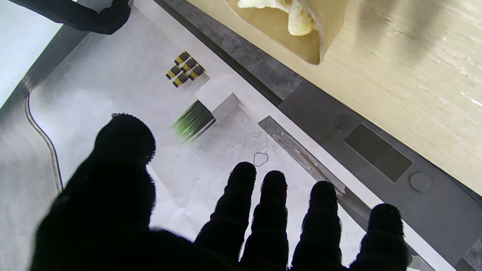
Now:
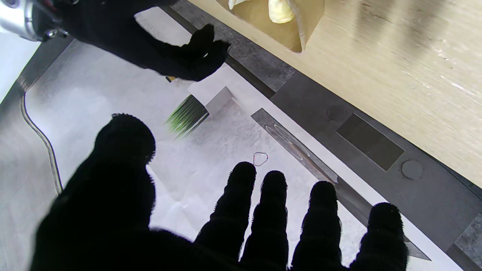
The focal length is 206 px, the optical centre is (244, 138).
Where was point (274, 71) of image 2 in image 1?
[282, 79]
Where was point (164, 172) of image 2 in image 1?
[169, 177]
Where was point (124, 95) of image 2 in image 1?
[129, 98]
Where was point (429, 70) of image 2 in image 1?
[448, 86]
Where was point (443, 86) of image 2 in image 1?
[461, 102]
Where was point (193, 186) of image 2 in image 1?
[198, 192]
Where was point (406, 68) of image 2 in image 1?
[423, 83]
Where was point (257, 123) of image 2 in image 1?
[263, 130]
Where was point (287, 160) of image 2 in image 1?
[293, 168]
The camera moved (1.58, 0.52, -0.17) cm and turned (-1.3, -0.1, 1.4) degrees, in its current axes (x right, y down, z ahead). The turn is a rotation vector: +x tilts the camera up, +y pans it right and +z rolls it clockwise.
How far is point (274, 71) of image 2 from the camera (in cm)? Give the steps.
In image 1: (282, 79)
Lens distortion: small
Corrected for the turn = (282, 79) rotated by (1.3, 0.1, -1.4) degrees = (281, 73)
Shift in x = 281 - 274 = 7 px, too small to triangulate
Estimated depth ≈ 51.0 cm
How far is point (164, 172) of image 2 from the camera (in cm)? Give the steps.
In image 1: (169, 177)
Lens distortion: small
Corrected for the turn = (169, 177) rotated by (1.3, 0.1, -1.4) degrees = (171, 174)
Shift in x = 171 - 164 = 7 px, too small to triangulate
Estimated depth ≈ 53.4 cm
